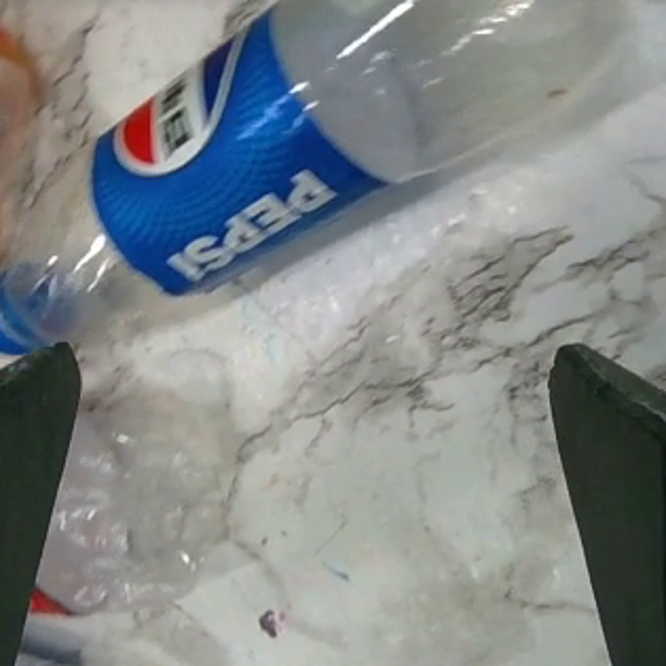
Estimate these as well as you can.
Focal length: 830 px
Q1. open gripper how much for the label seen at (220,170) in mm?
A1. 50 millimetres

